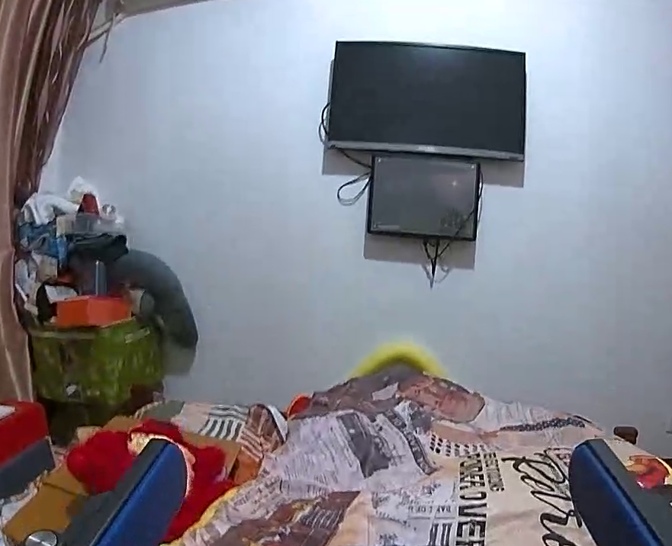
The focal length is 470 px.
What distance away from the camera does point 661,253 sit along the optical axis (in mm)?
1575

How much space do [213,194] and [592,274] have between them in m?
1.549

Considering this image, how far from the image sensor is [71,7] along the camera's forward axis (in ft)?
5.557

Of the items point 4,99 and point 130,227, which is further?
point 130,227

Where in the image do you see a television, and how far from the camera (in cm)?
(427,97), 163.9 cm

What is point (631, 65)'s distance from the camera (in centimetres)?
153.9

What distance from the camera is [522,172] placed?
1.660m

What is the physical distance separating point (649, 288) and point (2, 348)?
2.556 meters

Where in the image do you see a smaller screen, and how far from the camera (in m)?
[423,197], 1.657 m

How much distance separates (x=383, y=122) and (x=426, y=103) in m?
0.175

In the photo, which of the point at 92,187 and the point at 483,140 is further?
the point at 92,187

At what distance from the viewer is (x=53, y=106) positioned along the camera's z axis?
1806 millimetres

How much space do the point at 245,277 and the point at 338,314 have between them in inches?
15.87

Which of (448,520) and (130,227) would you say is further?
(130,227)

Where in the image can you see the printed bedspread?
(528, 506)

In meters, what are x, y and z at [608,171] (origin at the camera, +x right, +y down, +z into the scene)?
(1.058, -0.421, 1.596)

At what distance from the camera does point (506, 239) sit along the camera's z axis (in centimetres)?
169.0

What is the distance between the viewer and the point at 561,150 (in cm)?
162.5

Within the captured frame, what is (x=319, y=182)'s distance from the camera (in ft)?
5.884

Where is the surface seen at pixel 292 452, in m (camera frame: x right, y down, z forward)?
(-0.087, 0.337, 0.841)
